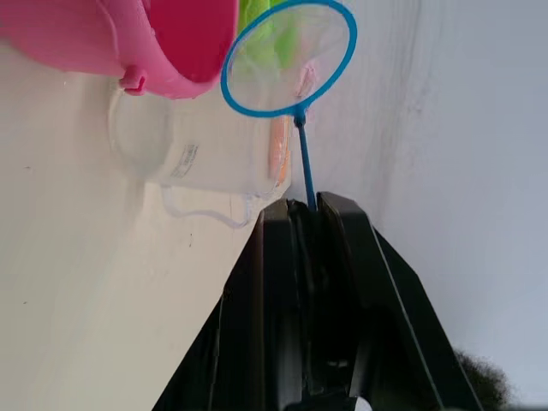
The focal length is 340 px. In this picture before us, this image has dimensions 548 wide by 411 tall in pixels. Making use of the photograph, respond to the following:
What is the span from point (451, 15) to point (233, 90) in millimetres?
638

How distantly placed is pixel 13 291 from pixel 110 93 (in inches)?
5.33

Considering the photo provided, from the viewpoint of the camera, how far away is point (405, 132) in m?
0.73

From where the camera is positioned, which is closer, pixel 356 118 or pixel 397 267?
pixel 397 267

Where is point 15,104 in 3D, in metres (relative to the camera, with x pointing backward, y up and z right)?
(-0.167, 0.049, -0.130)

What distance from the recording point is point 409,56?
0.67 m

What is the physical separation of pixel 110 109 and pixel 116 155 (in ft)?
0.11

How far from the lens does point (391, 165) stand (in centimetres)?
77.2

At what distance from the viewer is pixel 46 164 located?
7.48 inches

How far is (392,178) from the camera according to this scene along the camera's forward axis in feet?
2.57

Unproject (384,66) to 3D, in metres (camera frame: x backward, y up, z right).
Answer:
(-0.692, 0.280, 0.228)

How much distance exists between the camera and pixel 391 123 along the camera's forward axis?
0.73 m

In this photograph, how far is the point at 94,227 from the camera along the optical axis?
0.24m

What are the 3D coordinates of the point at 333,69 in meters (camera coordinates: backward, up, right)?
(-0.177, 0.069, 0.031)

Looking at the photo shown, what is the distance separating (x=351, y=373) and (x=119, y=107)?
237 millimetres

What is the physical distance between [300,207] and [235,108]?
0.374 ft

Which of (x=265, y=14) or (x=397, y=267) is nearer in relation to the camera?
(x=397, y=267)

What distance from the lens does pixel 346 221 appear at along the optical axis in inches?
2.74

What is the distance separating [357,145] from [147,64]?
0.68 metres

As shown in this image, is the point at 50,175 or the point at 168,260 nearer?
the point at 50,175

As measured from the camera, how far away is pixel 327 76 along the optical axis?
0.18 m

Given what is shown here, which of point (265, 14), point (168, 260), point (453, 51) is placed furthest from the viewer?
point (453, 51)

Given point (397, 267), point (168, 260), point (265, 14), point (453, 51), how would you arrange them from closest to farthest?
point (397, 267) < point (265, 14) < point (168, 260) < point (453, 51)
